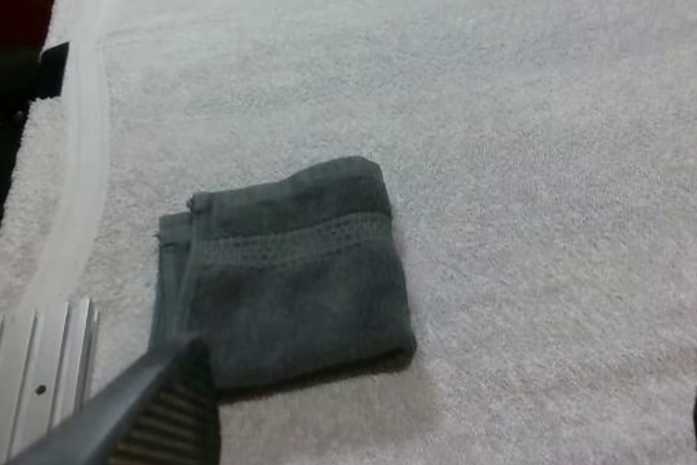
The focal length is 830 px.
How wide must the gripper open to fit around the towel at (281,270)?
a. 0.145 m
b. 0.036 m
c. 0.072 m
a. 0.145 m

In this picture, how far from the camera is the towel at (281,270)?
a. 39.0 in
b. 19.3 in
b. 19.3 in

